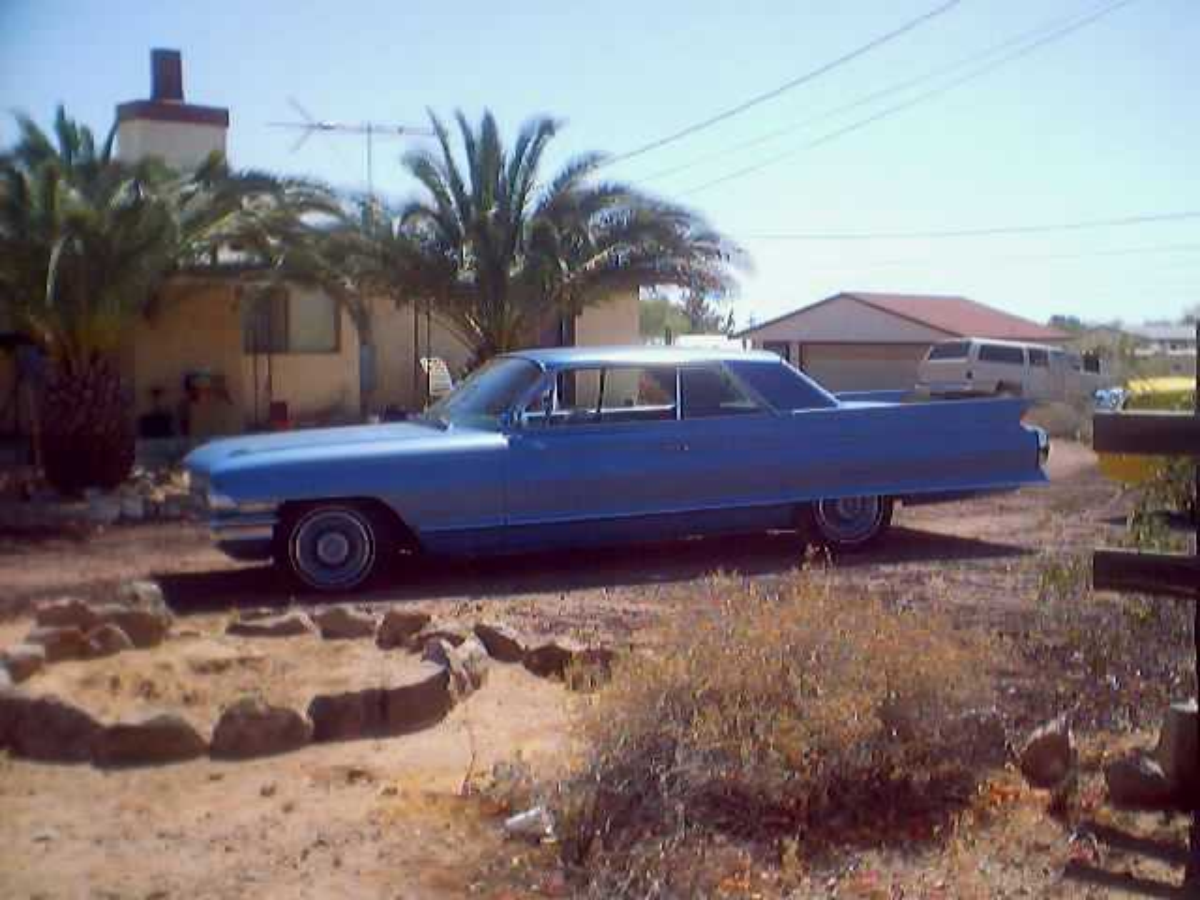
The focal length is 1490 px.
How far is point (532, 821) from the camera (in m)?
4.555
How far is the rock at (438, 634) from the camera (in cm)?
696.5
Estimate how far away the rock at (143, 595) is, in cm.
781.2
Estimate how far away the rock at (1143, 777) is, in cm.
499.2
